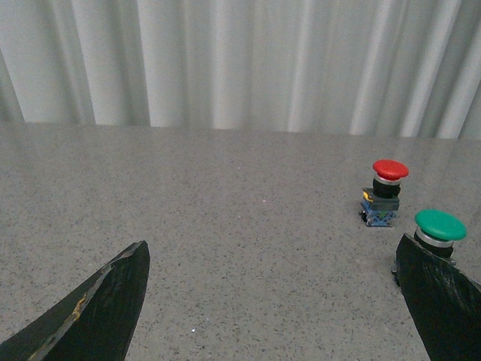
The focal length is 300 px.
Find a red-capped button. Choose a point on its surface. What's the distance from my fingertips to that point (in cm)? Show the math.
Where the fingertips would meet: pixel (266, 248), depth ≈ 10.2 cm
Red-capped button: pixel (389, 169), depth ≈ 33.6 cm
Forward = object depth − fingertip depth = 33.6 − 10.2 = 23.4 cm
Right of the fingertips ≈ 15.9 cm
Down from the fingertips ≈ -3.9 cm
Distance = √(forward² + right² + down²) = √(23.4² + 15.9² + (-3.9)²) = 28.6 cm
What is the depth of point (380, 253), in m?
0.326
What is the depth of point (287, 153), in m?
0.562
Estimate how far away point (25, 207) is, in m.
0.386
